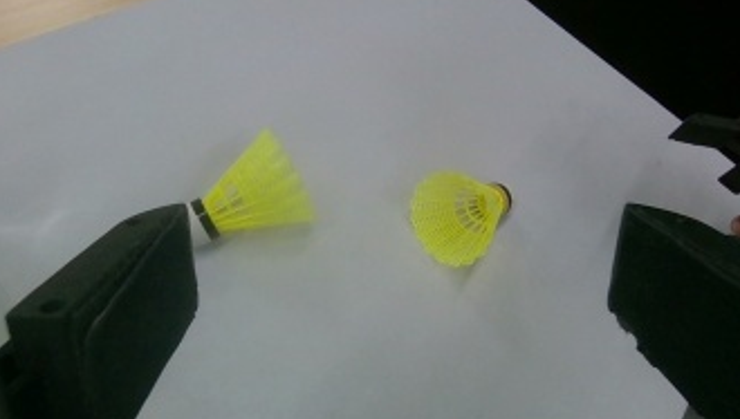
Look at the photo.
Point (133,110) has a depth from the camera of 0.329 metres.
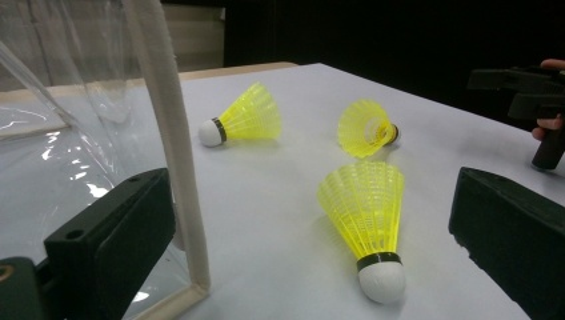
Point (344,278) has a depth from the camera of 0.190 metres.
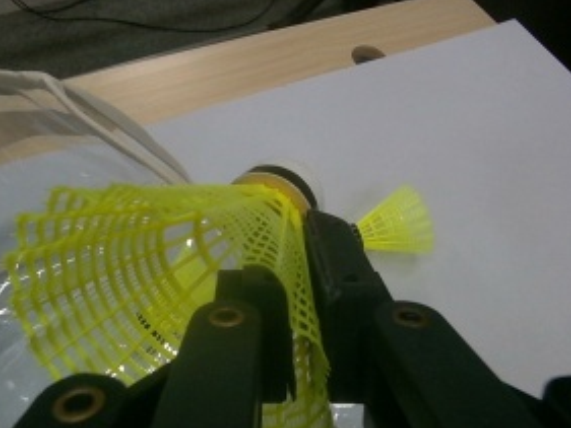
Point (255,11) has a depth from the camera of 1.597 metres.
